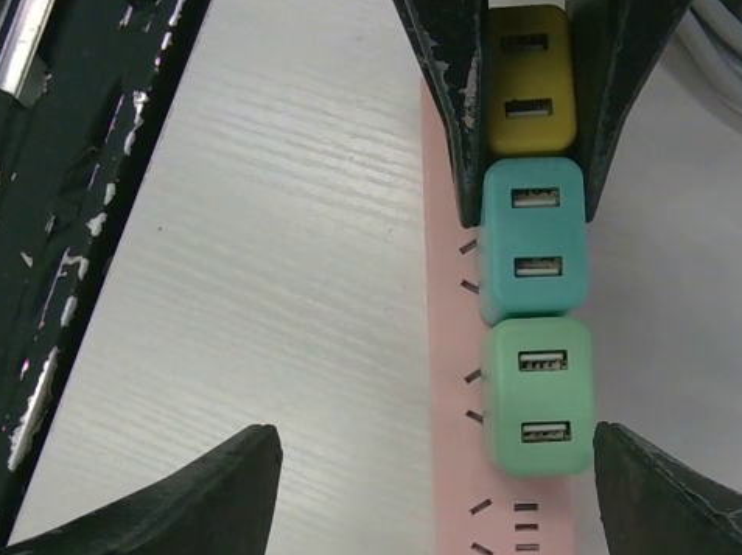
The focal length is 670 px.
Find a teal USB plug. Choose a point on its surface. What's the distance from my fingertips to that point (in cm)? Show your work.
Where the fingertips would meet: pixel (432, 435), depth ≈ 15.0 cm
Teal USB plug: pixel (532, 247), depth ≈ 17.1 cm
Forward = object depth - fingertip depth = 17.1 - 15.0 = 2.1 cm
Right of the fingertips ≈ 2.5 cm
Down from the fingertips ≈ -4.5 cm
Total distance = √(forward² + right² + down²) = √(2.1² + 2.5² + (-4.5)²) = 5.6 cm
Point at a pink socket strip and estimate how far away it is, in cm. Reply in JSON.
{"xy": [504, 529], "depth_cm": 21.2}
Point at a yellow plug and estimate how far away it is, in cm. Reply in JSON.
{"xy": [532, 89], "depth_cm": 17.5}
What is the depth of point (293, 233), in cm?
24.8
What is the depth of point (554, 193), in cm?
17.5
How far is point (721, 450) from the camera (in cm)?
24.0
